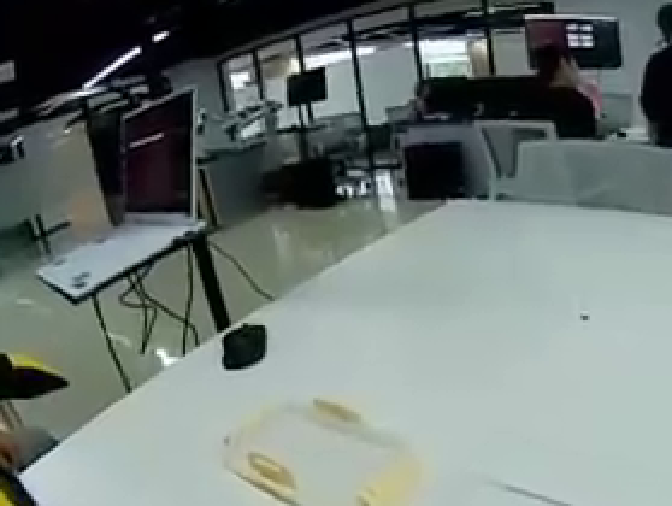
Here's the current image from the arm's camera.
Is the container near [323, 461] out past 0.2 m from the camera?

yes

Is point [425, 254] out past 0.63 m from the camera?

yes

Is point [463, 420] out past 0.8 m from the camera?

no

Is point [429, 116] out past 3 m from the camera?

yes

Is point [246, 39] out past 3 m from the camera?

yes

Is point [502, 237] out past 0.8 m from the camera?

yes

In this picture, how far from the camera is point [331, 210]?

4.88 m

